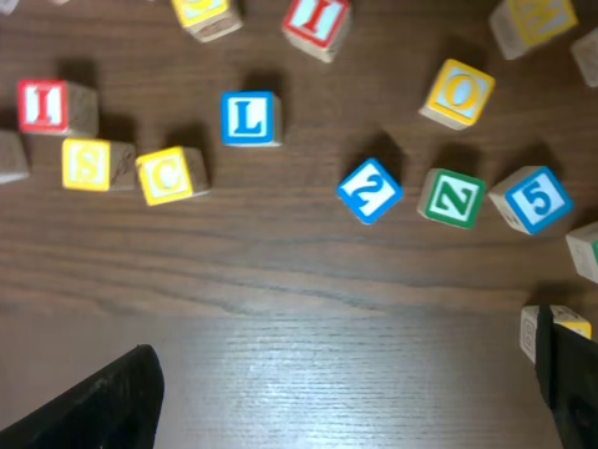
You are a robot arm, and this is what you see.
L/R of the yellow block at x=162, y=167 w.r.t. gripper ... Left
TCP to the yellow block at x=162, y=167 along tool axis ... 16.3 centimeters
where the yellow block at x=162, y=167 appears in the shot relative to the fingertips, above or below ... Above
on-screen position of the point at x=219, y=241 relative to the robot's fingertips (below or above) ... Above
